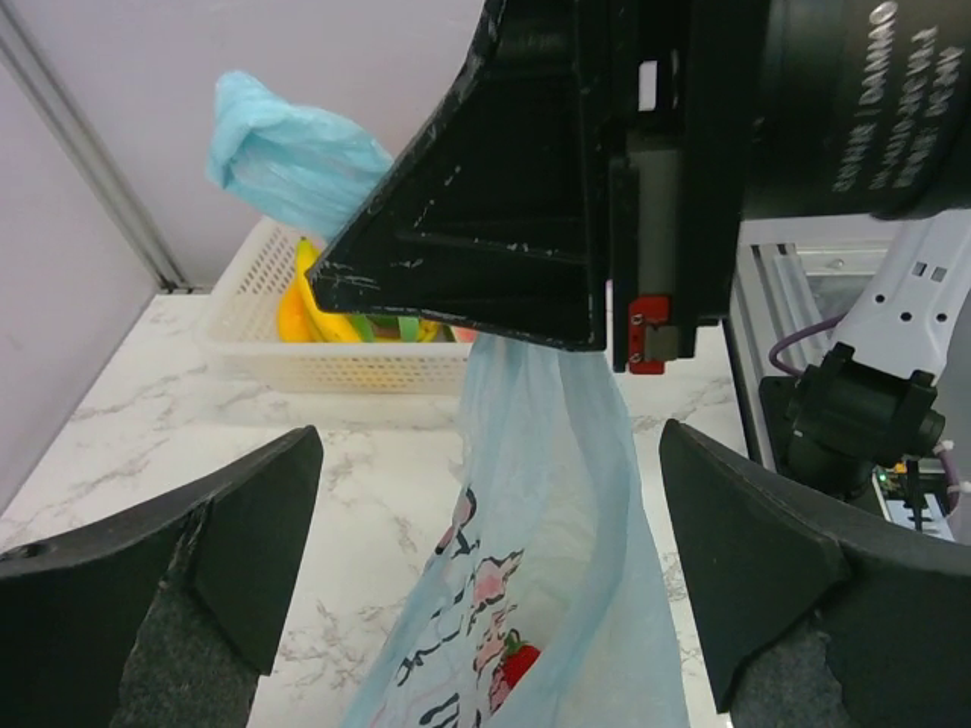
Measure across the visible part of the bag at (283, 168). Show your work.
Physical size ≈ 2.7 cm
Endpoints: (264, 212), (311, 109)
Size in the image = √((311 − 264)² + (212 − 109)²) = 113 px
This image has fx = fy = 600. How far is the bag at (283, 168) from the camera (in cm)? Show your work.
Depth = focal length × physical size ÷ size in the image = 600 × 2.7 ÷ 113 = 14.3 cm
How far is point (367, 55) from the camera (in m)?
0.585
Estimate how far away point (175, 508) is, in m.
0.092
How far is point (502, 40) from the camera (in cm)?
10.1
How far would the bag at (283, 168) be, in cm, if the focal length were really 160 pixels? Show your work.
Depth = focal length × physical size ÷ size in the image = 160 × 2.7 ÷ 113 = 3.8 cm
